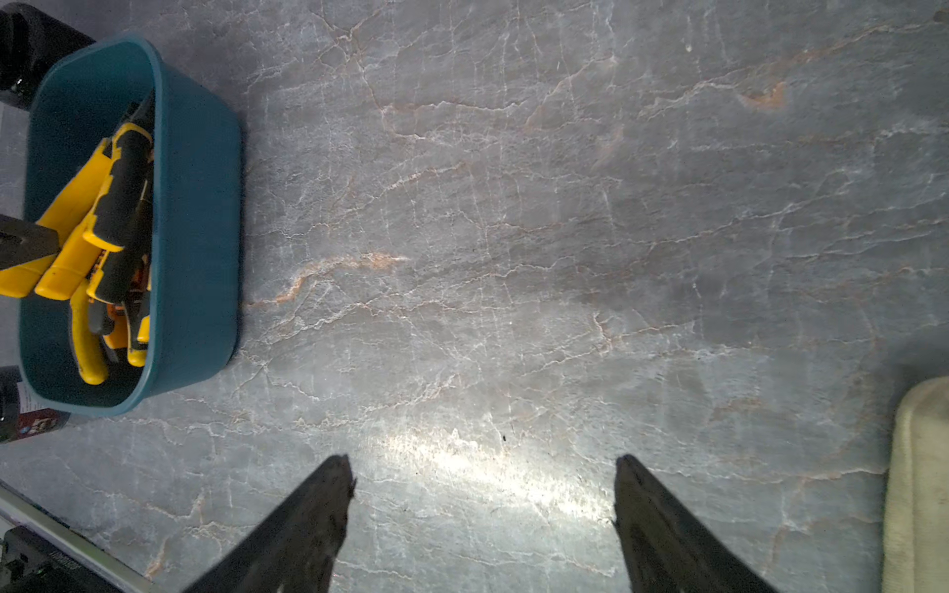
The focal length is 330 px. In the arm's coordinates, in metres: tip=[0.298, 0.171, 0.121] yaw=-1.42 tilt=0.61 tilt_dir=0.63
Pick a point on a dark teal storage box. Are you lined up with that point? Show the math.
Dark teal storage box: pixel (107, 75)
Spot straight below the gripper: (534, 391)
Error right in the image ~ -0.328 m
Error up in the image ~ 0.214 m
Image right, in the arm's axes = (cos(yaw), sin(yaw)) = (cos(-1.42), sin(-1.42)) = (0.150, -0.989)
Image up, in the arm's axes = (-sin(yaw), cos(yaw)) = (0.989, 0.150)
Move = error right * image right + error up * image up = -0.328 * (0.150, -0.989) + 0.214 * (0.989, 0.150) = (0.162, 0.356) m
New position = tip + move = (0.298, 0.171) + (0.162, 0.356) = (0.460, 0.527) m
Distance to move = sqrt(0.162**2 + 0.356**2) = 0.391 m
Lined up (within 0.02 m)? 0.391 >= 0.02, so no
